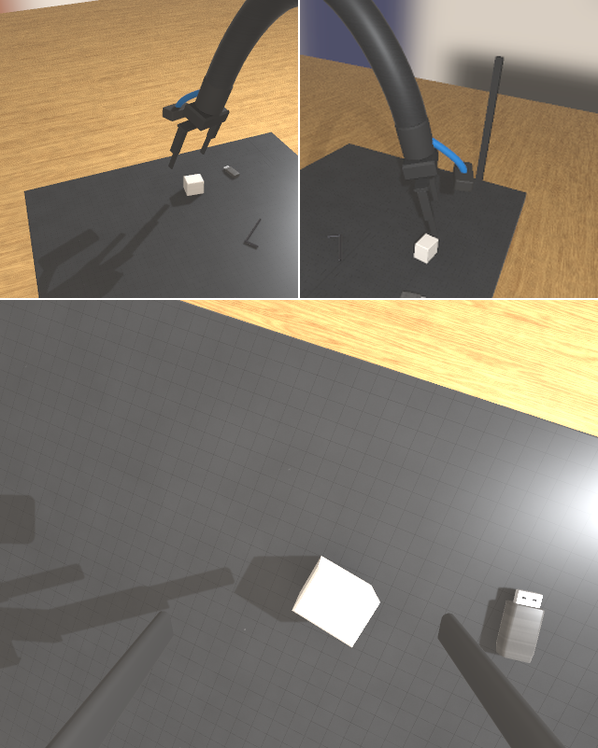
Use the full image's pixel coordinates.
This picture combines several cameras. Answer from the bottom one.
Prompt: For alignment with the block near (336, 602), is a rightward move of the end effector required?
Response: Yes

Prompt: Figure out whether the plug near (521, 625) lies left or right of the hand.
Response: Right

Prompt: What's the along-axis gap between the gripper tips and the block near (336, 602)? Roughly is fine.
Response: 0.05 m

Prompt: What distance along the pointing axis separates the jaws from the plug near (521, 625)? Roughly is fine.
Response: 0.06 m

